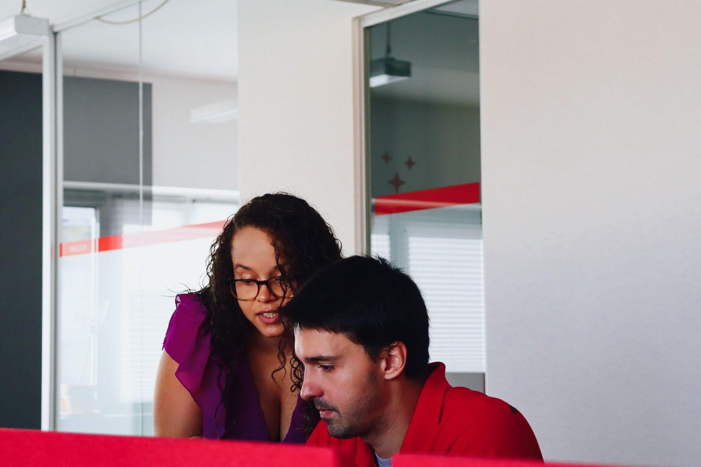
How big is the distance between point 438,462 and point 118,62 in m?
4.49

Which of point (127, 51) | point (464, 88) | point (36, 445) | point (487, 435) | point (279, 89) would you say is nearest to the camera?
point (36, 445)

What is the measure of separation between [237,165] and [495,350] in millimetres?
1769

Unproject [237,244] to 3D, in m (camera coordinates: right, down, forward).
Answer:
(-0.25, 0.02, 2.18)

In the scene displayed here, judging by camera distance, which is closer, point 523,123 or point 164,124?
point 523,123

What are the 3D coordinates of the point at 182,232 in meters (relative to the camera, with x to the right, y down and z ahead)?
(-0.80, -0.01, 4.69)

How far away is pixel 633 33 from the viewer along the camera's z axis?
9.67ft

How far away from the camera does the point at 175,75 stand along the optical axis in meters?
4.83

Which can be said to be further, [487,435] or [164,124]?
[164,124]

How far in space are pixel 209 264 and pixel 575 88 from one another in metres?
1.37

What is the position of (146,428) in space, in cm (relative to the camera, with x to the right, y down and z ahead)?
(-99, 94, 474)

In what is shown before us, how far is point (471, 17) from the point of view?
3518 millimetres

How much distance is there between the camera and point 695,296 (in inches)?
109

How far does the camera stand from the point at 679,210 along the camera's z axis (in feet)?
9.24

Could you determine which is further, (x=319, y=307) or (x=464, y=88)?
(x=464, y=88)

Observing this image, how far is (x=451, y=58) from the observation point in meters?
3.59

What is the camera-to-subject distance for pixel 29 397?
6119 mm

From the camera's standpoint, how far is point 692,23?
2807mm

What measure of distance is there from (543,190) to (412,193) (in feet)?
2.23

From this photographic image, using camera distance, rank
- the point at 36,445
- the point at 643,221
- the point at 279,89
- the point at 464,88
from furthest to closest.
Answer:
1. the point at 279,89
2. the point at 464,88
3. the point at 643,221
4. the point at 36,445

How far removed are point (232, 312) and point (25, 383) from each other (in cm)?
436

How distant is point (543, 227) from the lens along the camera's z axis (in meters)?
3.18

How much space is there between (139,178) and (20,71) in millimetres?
1767
